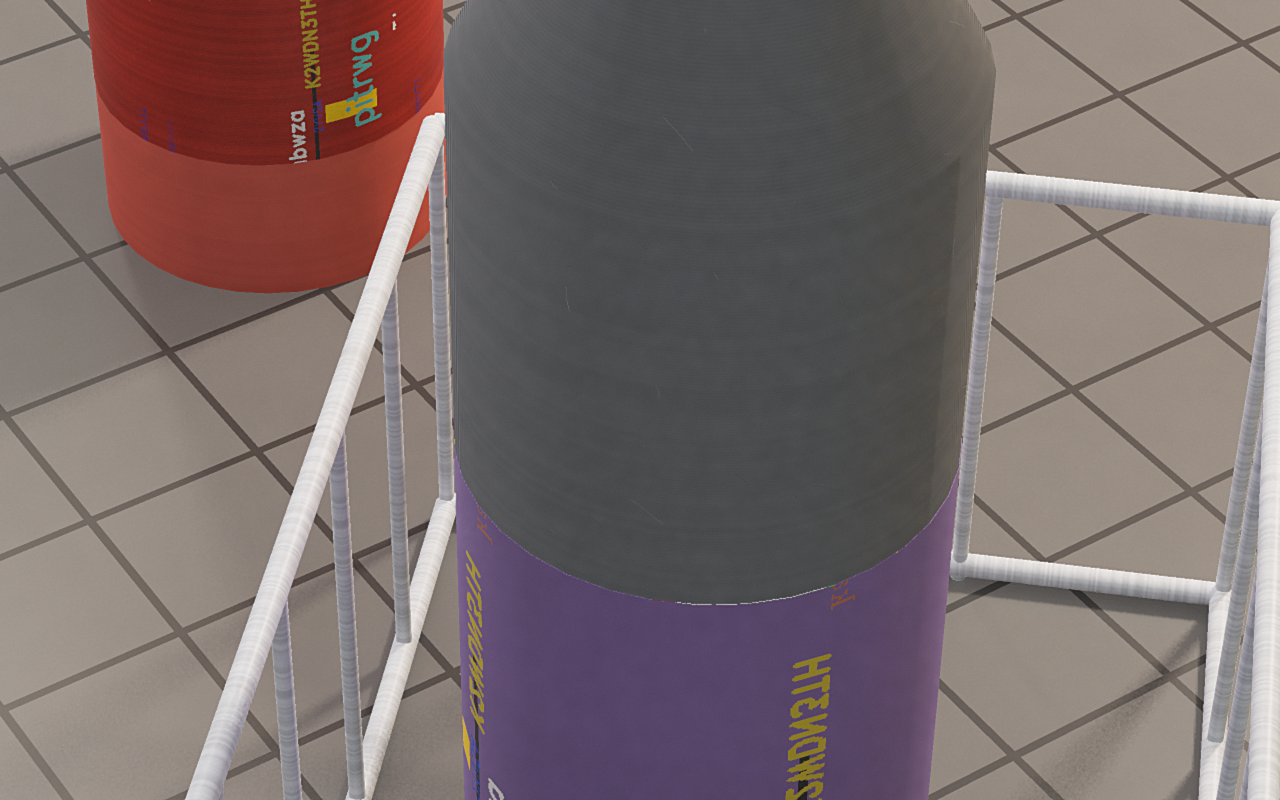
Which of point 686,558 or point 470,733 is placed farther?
point 470,733

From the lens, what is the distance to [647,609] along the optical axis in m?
0.583

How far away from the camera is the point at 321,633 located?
2.608ft

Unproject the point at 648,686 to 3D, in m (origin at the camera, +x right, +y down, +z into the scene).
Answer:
(0.001, 0.048, 0.594)

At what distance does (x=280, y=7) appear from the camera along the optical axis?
32.72 inches

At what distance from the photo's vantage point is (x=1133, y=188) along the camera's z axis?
0.734 meters

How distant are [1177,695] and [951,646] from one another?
0.168ft

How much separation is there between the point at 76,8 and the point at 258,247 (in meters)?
0.140

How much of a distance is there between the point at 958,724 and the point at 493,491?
216 millimetres

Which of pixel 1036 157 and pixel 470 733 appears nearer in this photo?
pixel 470 733

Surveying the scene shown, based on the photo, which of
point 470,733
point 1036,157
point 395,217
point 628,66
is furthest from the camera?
point 1036,157

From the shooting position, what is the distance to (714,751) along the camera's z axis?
60.3cm

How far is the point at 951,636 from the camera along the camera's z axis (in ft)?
2.613

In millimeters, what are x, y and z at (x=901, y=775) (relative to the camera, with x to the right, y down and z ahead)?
(47, 67, 634)

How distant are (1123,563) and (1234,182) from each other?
0.152 meters

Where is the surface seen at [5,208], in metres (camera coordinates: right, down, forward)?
(-0.163, -0.049, 0.912)

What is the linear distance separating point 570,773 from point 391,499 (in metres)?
0.153

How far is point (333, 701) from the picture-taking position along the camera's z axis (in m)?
0.779

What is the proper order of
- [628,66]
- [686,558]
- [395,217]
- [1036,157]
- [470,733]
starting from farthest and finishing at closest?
[1036,157]
[395,217]
[470,733]
[686,558]
[628,66]

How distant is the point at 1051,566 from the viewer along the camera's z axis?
0.805 m

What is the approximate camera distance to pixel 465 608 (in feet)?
2.047

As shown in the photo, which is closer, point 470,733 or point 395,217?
point 470,733

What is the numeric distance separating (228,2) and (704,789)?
11.54 inches
